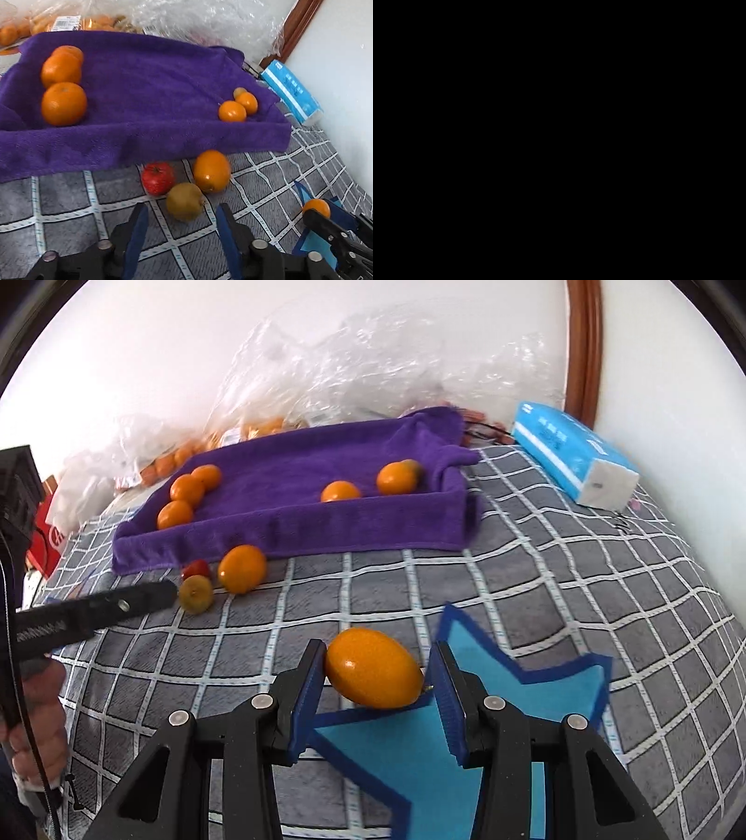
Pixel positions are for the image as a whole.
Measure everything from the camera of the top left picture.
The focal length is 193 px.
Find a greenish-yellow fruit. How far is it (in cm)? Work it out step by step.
Pixel: (185, 200)
Edge pixels: (171, 216), (198, 188)
Size in the image = √((198 − 171)² + (216 − 188)²) = 39 px
True size ≈ 2.7 cm
Distance = focal length × true size / size in the image = 193 × 2.7 / 39 = 13.4 cm
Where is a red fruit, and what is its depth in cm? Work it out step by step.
Pixel: (158, 178)
Edge pixels: (141, 182), (175, 175)
Size in the image = √((175 − 141)² + (182 − 175)²) = 35 px
True size ≈ 2.4 cm
Distance = focal length × true size / size in the image = 193 × 2.4 / 35 = 13.2 cm
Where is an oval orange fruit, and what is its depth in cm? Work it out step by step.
Pixel: (212, 171)
Edge pixels: (211, 150), (211, 192)
Size in the image = 192 − 150 = 42 px
True size ≈ 3.4 cm
Distance = focal length × true size / size in the image = 193 × 3.4 / 42 = 15.6 cm
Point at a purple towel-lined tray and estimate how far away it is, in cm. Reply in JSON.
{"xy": [130, 142], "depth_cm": 12.8}
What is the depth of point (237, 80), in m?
0.301
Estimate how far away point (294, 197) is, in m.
0.201
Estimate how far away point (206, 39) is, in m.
0.334
